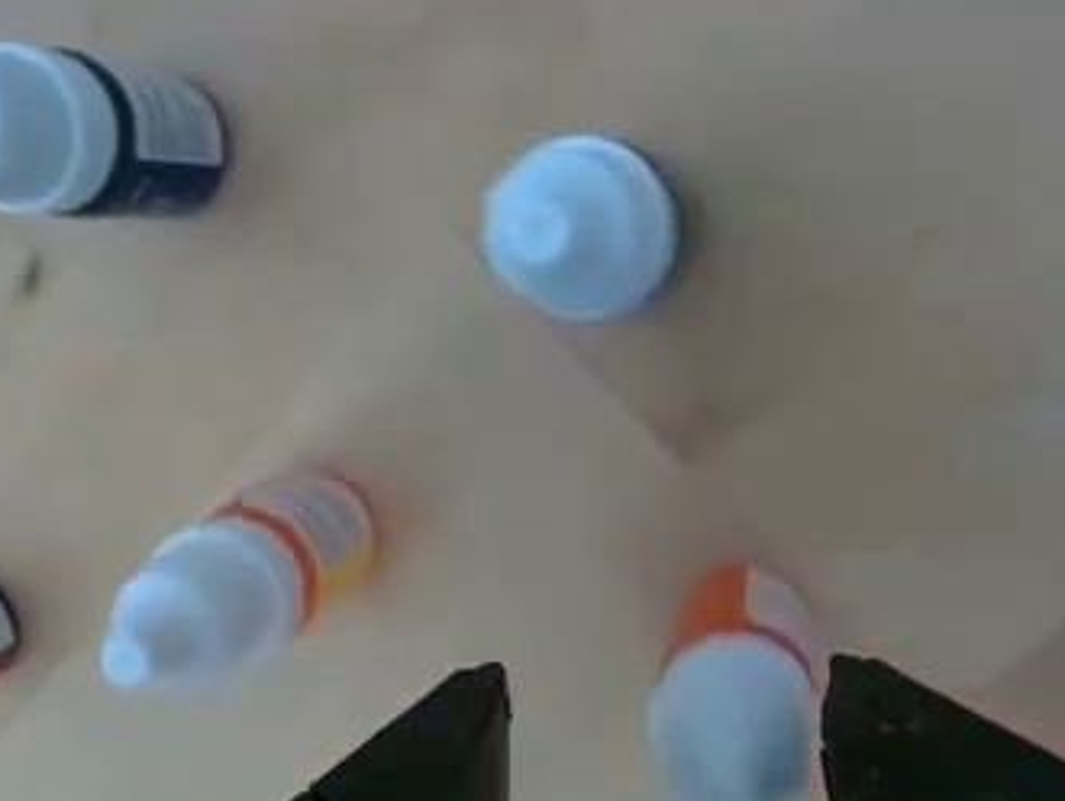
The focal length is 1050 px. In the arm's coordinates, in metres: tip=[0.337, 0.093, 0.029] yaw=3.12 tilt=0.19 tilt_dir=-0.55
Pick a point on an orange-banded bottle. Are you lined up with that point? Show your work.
Orange-banded bottle: pixel (737, 699)
Spot straight below the gripper: (661, 664)
Error right in the picture ≈ 0.008 m
Error up in the picture ≈ -0.002 m
Picture right, in the arm's axes = (cos(yaw), sin(yaw)) = (cos(3.12), sin(3.12)) = (-1.000, 0.022)
Picture up, in the arm's axes = (-sin(yaw), cos(yaw)) = (-0.022, -1.000)
Move = error right · picture right + error up · picture up = 0.008 · (-1.000, 0.022) + (-0.002) · (-0.022, -1.000) = (-0.008, 0.002) m
New position = tip + move = (0.337, 0.093) + (-0.008, 0.002) = (0.329, 0.095) m
Distance to move = √((-0.008)² + 0.002²) = 0.008 m
Lined up (within 0.02 m)? 0.008 < 0.02, so yes
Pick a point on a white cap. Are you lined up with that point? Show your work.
White cap: pixel (579, 227)
Spot straight below the gripper: (661, 664)
Error right in the picture ≈ -0.007 m
Error up in the picture ≈ 0.047 m
Picture right, in the arm's axes = (cos(yaw), sin(yaw)) = (cos(3.12), sin(3.12)) = (-1.000, 0.022)
Picture up, in the arm's axes = (-sin(yaw), cos(yaw)) = (-0.022, -1.000)
Move = error right · picture right + error up · picture up = -0.007 · (-1.000, 0.022) + 0.047 · (-0.022, -1.000) = (0.006, -0.047) m
New position = tip + move = (0.337, 0.093) + (0.006, -0.047) = (0.343, 0.046) m
Distance to move = √(0.006² + (-0.047)²) = 0.047 m
Lined up (within 0.02 m)? 0.047 ≥ 0.02, so no
